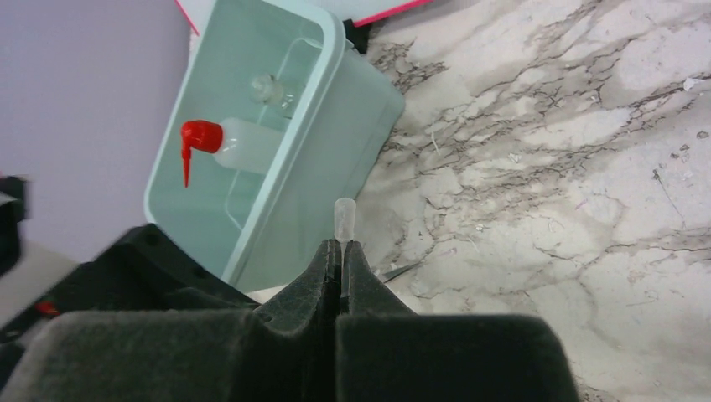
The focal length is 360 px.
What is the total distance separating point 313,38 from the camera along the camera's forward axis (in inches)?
15.79

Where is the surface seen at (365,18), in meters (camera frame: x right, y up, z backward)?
(0.008, 0.202, -0.395)

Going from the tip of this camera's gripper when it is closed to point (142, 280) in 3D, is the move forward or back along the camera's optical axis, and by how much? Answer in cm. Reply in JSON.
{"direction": "forward", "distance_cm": 4.7}

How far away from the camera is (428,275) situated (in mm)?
358

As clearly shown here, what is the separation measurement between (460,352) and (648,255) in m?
0.298

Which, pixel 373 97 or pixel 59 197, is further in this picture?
pixel 59 197

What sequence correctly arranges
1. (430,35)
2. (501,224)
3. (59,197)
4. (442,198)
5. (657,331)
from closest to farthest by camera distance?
(657,331) → (501,224) → (442,198) → (430,35) → (59,197)

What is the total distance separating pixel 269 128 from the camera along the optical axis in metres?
0.453

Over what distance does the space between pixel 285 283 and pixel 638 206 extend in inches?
12.93

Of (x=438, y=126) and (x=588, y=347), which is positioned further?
(x=438, y=126)

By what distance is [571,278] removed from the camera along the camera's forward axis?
0.282 metres

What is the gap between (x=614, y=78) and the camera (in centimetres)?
27.6

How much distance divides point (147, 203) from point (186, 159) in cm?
9.4

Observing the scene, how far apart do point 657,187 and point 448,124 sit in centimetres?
17.4

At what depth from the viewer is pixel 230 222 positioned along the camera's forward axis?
49.8cm

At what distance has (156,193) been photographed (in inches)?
17.39

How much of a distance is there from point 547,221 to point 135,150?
702 mm

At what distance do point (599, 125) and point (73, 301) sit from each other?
1.162ft

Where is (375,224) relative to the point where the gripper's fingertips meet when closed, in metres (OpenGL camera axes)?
(0.025, -0.005, -0.255)

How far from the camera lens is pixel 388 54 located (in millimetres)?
412

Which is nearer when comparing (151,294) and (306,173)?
(151,294)

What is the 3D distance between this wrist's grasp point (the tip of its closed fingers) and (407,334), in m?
0.117

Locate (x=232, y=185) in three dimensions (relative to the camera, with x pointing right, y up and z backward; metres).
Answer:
(-0.176, 0.025, -0.512)

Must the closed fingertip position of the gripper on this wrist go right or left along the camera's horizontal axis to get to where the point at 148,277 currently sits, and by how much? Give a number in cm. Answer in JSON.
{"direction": "left", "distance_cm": 10.8}

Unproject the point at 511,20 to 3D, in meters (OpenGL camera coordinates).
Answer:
(0.140, 0.167, -0.329)

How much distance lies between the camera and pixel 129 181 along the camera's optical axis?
67.0 centimetres

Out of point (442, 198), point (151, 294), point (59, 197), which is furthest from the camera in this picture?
point (59, 197)
